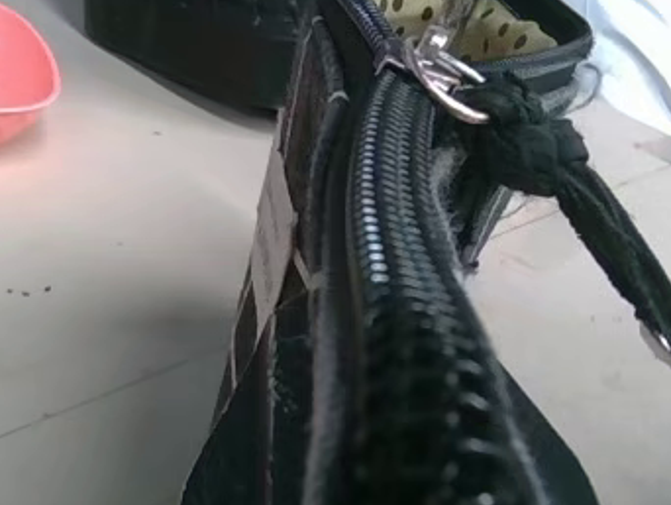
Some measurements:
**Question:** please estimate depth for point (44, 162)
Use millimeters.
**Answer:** 325 mm

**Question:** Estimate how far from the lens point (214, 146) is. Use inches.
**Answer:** 15.5 in

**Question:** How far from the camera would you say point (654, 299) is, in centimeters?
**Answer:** 9.3 cm

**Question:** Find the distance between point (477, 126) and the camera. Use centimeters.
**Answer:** 9.1 cm

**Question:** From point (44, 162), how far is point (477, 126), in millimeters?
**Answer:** 275 mm

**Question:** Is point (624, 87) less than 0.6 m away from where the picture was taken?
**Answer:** No

